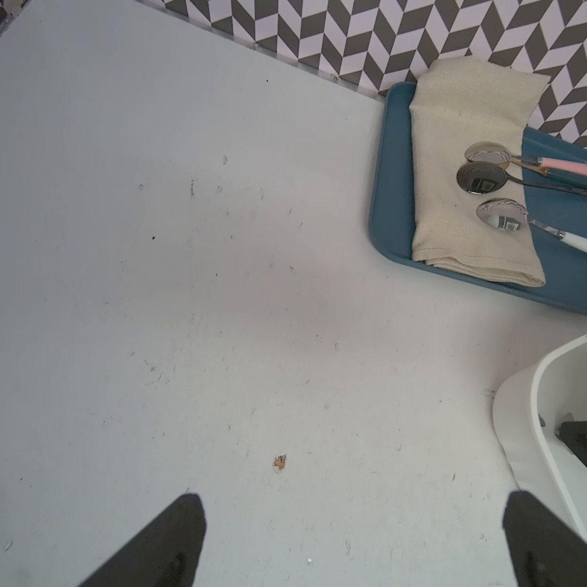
Q: For the quickest grab of the beige cloth seen at (475,101), should the gripper parked at the right or left edge of the picture be used?
A) left B) right
A: B
Q: To hold on to the part of the blue tray seen at (586,286) with a single half-width crop, which side should I cut away, right or left?
A) right B) left
A: B
Q: If I flick the beige cloth seen at (475,101) sideways toward whichever left-or-right border of the image is closest, does it go right or left?
A) left B) right
A: B
